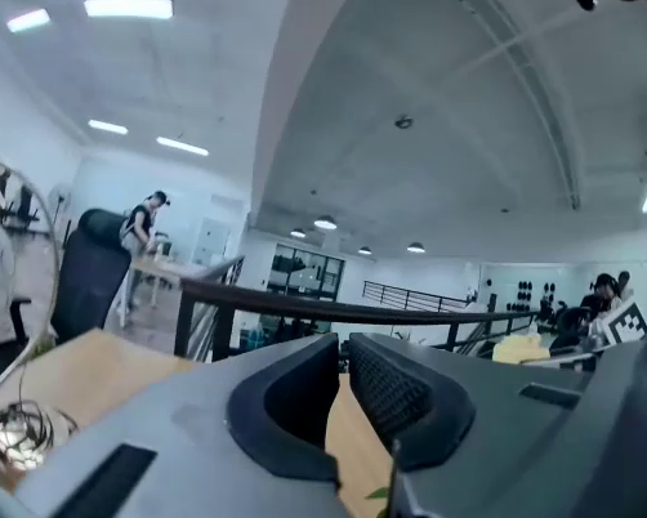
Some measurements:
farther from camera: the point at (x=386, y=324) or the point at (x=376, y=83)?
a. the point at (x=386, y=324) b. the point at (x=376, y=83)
b
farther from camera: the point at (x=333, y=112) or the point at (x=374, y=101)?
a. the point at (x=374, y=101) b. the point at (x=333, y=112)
b
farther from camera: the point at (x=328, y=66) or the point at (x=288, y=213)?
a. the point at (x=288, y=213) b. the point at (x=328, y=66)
a
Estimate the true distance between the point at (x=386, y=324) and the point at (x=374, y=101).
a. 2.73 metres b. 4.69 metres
a
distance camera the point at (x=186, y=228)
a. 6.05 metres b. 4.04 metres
b
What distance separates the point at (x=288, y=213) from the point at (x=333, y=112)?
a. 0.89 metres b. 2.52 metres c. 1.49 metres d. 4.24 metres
d
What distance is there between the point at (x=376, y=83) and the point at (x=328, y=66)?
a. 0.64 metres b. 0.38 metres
a
